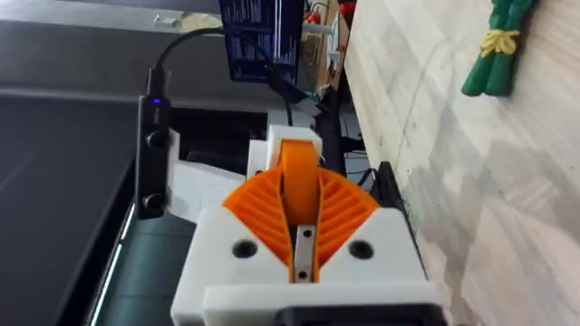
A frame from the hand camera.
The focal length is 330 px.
Tell me the distance from the viewpoint to point x=98, y=148. Report lengths in metres. Round it. Format: JSON
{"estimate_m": 2.8}
I'd like the distance from the camera to point x=3, y=273. Report lengths in metres. Round it. Format: JSON
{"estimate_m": 2.1}
What's the distance from my viewpoint to point x=95, y=138, in metres? Round it. Format: JSON
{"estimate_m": 2.8}
depth of point x=554, y=288
Report lengths in metres. Round it. Format: JSON
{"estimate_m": 0.2}
